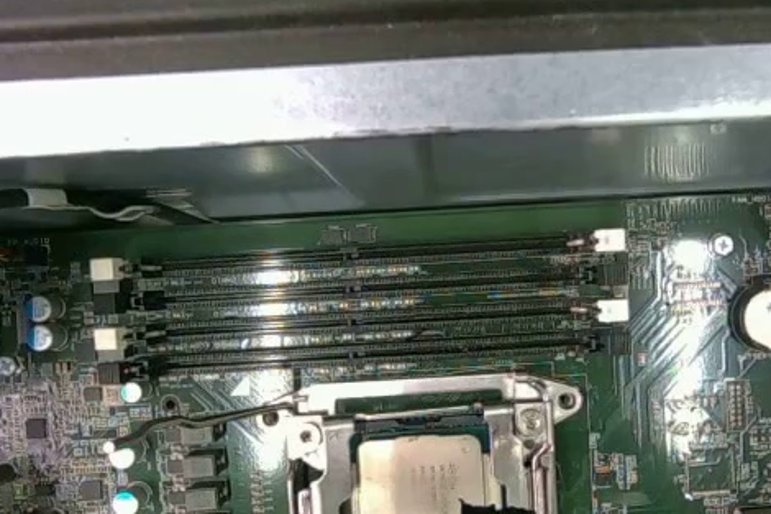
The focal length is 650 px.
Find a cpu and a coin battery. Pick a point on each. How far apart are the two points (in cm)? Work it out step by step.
Cpu: at (404, 501), depth ≈ 20.2 cm
Coin battery: at (768, 316), depth ≈ 20.6 cm
Gap across the image ≈ 12.9 cm
Depth gap = 20.6 − 20.2 = 0.4 cm
Total distance = √(gap across the image² + depth gap²) = √(12.9² + 0.4²) = 12.9 cm
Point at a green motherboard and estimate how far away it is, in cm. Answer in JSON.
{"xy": [693, 424], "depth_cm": 21.2}
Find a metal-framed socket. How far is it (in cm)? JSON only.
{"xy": [319, 501], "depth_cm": 20.3}
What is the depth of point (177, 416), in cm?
20.5
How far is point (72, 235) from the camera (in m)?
0.207
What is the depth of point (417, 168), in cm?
14.3
